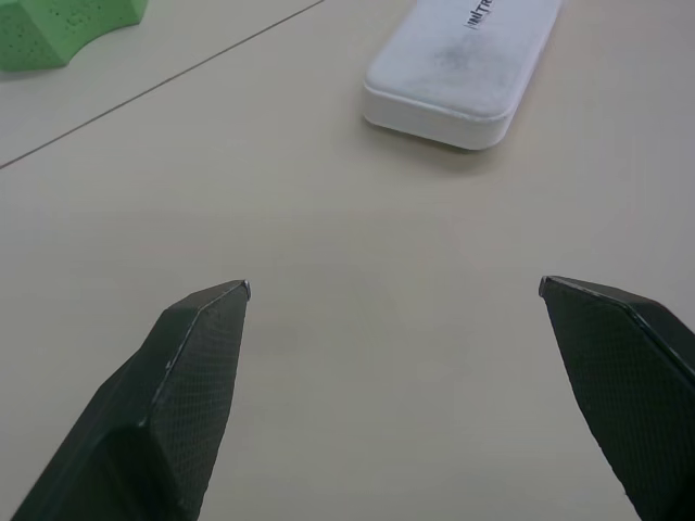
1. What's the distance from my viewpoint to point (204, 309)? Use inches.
3 in
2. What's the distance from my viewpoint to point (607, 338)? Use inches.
3 in
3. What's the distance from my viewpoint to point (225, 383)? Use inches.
3 in
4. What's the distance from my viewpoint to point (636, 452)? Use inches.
3 in
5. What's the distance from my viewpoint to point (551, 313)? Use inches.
4 in
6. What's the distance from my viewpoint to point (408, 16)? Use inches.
9 in
